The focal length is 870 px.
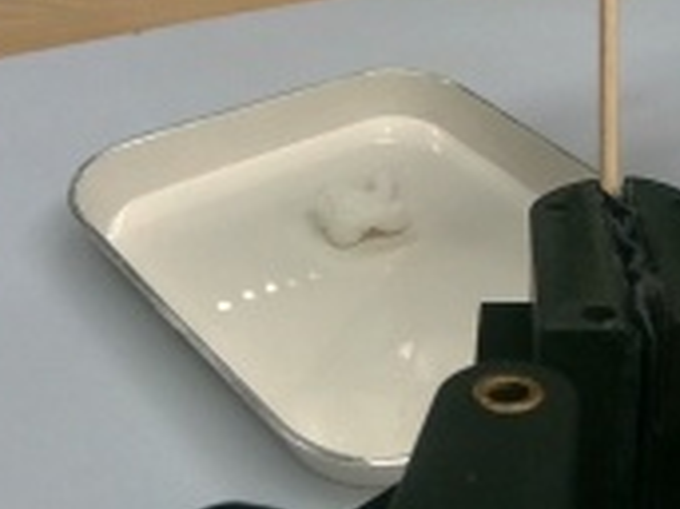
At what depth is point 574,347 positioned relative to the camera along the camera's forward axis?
0.247ft

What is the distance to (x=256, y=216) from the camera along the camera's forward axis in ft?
0.963

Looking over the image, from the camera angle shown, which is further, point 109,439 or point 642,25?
point 642,25

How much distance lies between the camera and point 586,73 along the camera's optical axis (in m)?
0.390

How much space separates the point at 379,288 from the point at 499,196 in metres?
0.067

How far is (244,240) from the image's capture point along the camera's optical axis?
28.4cm

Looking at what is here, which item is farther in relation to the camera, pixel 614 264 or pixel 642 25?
pixel 642 25

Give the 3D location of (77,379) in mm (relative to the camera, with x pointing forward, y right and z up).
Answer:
(242, -65, -32)

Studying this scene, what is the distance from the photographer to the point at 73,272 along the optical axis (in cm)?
27.3

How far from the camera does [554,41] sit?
0.414 m

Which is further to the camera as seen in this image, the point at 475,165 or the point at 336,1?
the point at 336,1

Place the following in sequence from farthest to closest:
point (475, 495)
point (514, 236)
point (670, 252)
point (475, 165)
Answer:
point (475, 165)
point (514, 236)
point (670, 252)
point (475, 495)

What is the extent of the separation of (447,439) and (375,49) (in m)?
0.342

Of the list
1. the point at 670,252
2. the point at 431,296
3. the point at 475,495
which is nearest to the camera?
the point at 475,495

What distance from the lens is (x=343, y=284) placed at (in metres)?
0.271

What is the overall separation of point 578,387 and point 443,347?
176 millimetres

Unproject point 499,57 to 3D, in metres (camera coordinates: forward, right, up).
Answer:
(0.397, 0.074, 0.092)

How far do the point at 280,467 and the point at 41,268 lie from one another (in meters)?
0.100

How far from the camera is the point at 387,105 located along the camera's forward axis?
34.3 centimetres

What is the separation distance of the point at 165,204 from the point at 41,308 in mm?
53

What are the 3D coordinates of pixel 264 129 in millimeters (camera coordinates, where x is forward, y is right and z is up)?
(317, -25, 44)

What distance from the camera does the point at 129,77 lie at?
14.15 inches

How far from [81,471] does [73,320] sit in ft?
0.168
